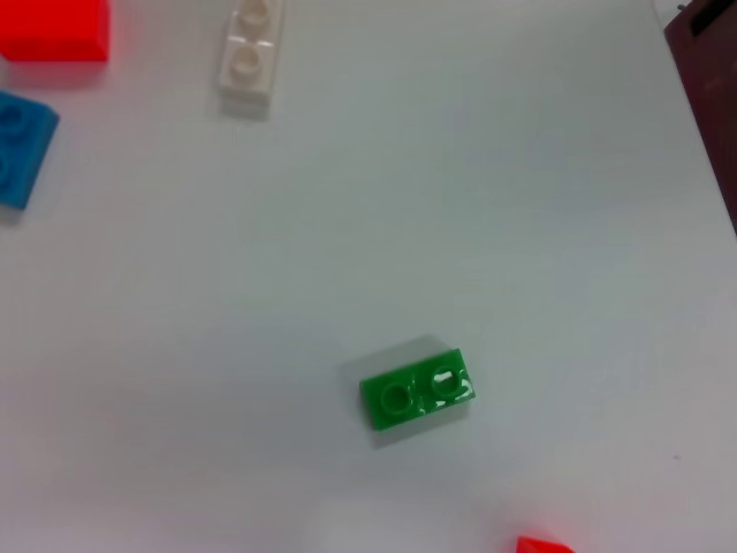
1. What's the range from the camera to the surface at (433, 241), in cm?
22.6 centimetres from the camera.
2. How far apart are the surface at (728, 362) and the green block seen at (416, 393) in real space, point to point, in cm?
Estimated: 10.3 centimetres.
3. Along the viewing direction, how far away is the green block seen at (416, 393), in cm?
It's roughly 21.0 centimetres from the lens.
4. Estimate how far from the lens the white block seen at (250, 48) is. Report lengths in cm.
Depth: 22.0 centimetres.
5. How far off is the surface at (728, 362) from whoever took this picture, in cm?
22.7 centimetres, roughly.
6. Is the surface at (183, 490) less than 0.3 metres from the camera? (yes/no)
yes
